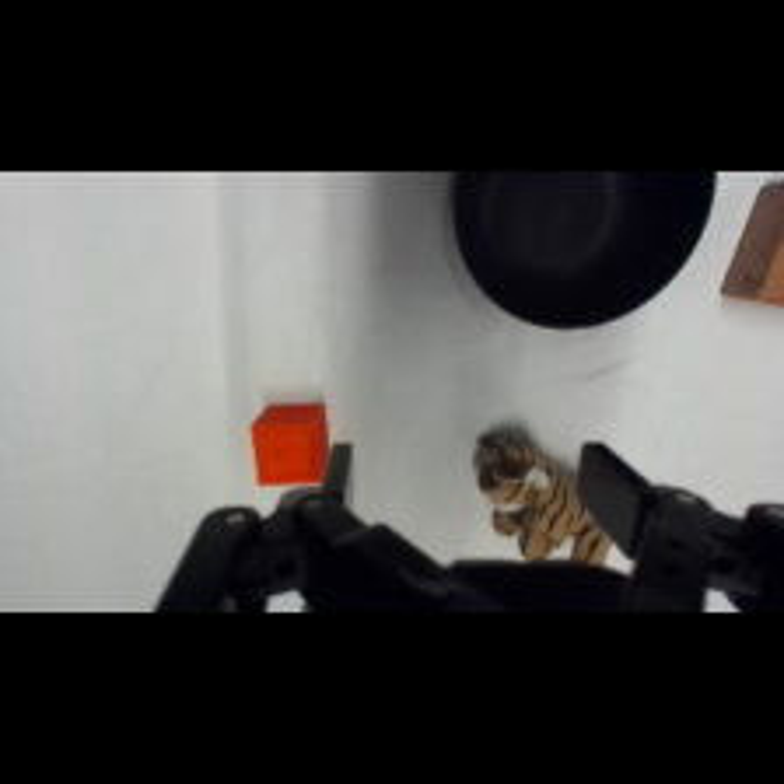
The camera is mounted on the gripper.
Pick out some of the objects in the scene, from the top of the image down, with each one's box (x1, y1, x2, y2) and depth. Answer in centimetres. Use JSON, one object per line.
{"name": "black bowl", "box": [455, 172, 718, 329], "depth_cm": 35.2}
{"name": "red cube", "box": [252, 406, 329, 486], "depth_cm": 35.2}
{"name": "tiger plush toy", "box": [476, 434, 612, 567], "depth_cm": 36.6}

